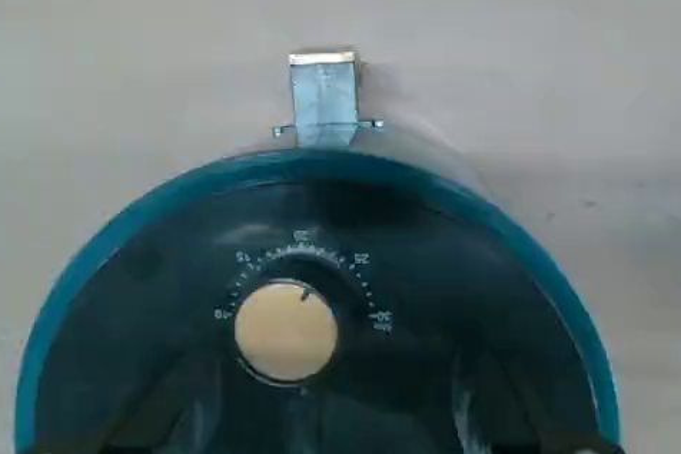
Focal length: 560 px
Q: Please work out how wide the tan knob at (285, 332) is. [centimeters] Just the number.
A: 2.9
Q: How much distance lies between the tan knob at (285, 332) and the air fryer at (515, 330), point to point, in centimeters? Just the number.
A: 7.5
